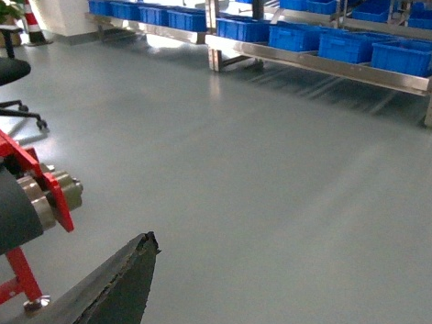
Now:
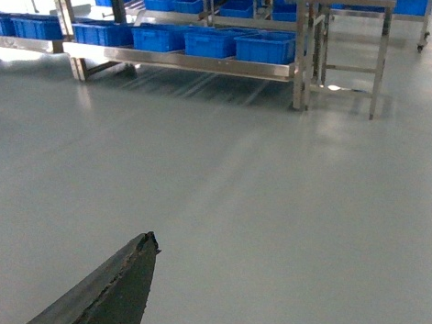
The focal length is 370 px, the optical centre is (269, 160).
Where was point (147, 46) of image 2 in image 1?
[281, 44]
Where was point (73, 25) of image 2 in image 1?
[217, 19]
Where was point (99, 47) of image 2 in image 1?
[236, 41]
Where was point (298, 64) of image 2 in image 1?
out of view
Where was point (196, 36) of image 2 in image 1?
[332, 38]
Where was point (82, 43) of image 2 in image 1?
[222, 37]
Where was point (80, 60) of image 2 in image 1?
[217, 52]
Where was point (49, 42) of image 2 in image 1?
[195, 34]
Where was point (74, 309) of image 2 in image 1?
on the gripper
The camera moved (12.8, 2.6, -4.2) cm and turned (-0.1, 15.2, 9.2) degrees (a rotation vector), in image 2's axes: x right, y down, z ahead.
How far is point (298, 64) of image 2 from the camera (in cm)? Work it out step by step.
Match in image 1: out of view, so can't triangulate
Depth by eye ~ 251.9 cm
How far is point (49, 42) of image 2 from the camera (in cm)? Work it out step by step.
Match in image 1: (195, 34)
Lens distortion: small
Without the rotation = (195, 34) rotated by (0.1, -15.2, -9.2) degrees = (62, 43)
Shift in x = 62 - 49 = 13 px
Pixels from centre = 62 - 269 = -207 px
Depth = (focal length * move right - pixels from centre * move ahead) / shift = (370 * 12.8 - (-207) * (-4.2)) / 13 = (4736 - 869.4) / 13 = 3866.6 / 13 = 297.4 cm
